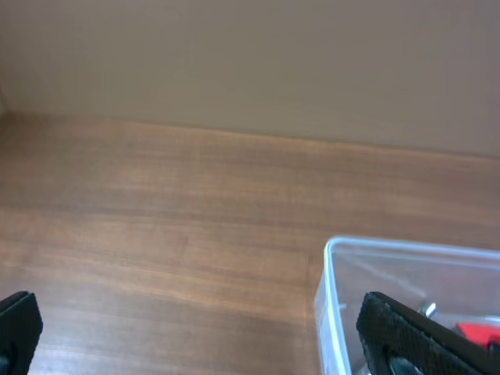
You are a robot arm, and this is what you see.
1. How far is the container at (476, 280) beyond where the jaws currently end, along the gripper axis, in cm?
20.5 centimetres more.
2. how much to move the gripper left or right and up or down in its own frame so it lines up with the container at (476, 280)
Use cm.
It's 29.0 centimetres right and 17.1 centimetres down in the gripper's frame.
